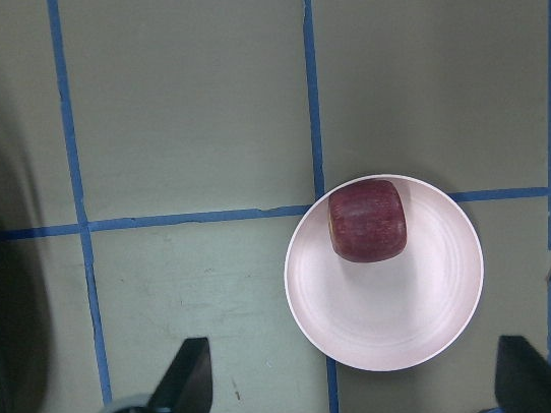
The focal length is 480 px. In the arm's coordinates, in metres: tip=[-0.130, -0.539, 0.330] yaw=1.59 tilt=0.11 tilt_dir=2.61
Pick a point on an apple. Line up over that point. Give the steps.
Apple: at (367, 228)
Where the gripper would land: (320, 236)
Offset right in the image: about 0.037 m
Offset up in the image: about 0.015 m
Image right, in the arm's axes = (cos(yaw), sin(yaw)) = (cos(1.59), sin(1.59)) = (-0.019, 1.000)
Image up, in the arm's axes = (-sin(yaw), cos(yaw)) = (-1.000, -0.019)
Move = offset right * image right + offset up * image up = 0.037 * (-0.019, 1.000) + 0.015 * (-1.000, -0.019) = (-0.016, 0.037) m
New position = tip + move = (-0.130, -0.539) + (-0.016, 0.037) = (-0.146, -0.502) m
Length of the move = sqrt((-0.016)^2 + 0.037^2) = 0.040 m
Lined up before the move (within 0.02 m)? 0.040 >= 0.02, so no
